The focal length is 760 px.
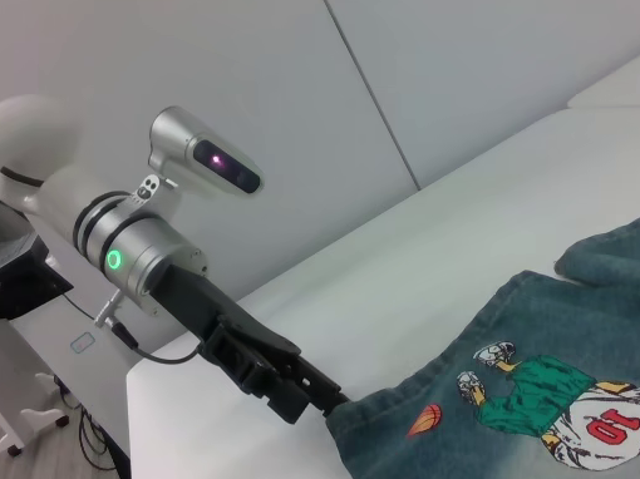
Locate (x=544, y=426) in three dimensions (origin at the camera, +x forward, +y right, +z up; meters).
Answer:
(0.397, 0.117, -0.098)

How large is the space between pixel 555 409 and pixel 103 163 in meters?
0.57

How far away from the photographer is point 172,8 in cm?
80.1

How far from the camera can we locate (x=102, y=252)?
0.55 m

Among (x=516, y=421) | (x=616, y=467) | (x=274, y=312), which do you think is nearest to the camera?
(x=616, y=467)

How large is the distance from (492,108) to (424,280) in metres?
0.34

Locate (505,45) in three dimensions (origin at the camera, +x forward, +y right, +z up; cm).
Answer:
(89.8, 21.9, 23.0)

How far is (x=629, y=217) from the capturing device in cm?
56.4

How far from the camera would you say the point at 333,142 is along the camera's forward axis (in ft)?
2.89

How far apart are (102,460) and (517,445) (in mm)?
2499

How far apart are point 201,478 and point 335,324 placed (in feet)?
0.60

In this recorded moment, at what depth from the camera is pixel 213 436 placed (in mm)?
599

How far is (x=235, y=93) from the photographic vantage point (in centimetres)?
84.0

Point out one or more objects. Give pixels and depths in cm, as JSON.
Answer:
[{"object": "shorts", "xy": [636, 436], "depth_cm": 35.8}, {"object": "cartoon player", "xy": [574, 408], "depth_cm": 39.8}, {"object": "white worktop", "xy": [236, 462], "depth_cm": 54.6}]

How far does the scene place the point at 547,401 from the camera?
0.41m

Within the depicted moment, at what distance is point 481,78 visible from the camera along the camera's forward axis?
2.957ft

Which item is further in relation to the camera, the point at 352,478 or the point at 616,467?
the point at 352,478

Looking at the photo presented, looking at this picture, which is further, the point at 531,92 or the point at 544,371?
the point at 531,92
